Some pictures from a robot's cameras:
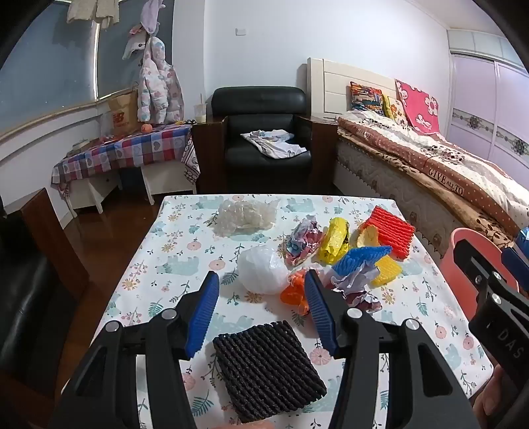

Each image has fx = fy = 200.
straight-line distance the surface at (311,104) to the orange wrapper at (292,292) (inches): 71
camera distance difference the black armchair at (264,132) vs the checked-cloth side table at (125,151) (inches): 13
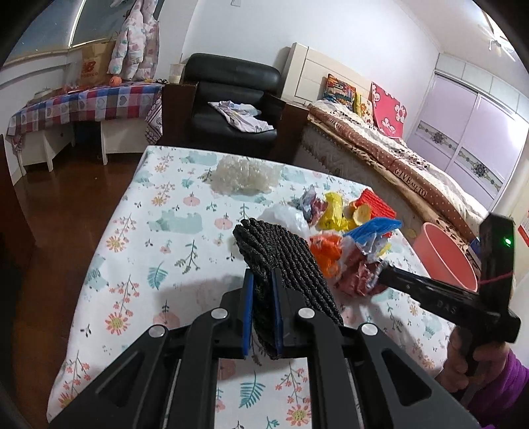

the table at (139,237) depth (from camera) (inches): 8
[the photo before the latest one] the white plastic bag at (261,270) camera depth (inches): 9
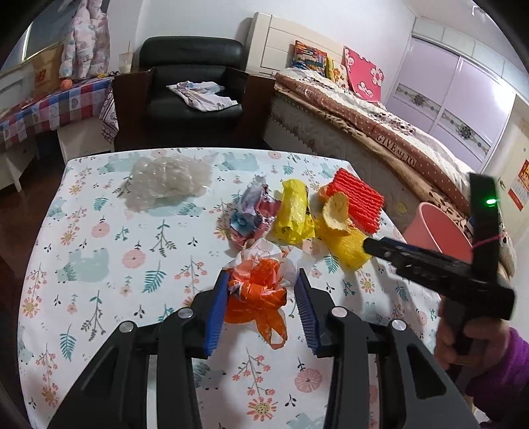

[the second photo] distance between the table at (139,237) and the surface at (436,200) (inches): 36
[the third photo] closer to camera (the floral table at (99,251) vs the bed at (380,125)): floral table
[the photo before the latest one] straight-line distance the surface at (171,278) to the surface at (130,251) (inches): 2
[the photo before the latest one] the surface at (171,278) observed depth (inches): 7
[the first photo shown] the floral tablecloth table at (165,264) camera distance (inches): 11
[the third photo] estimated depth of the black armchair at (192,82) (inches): 39
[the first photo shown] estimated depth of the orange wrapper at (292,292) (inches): 9
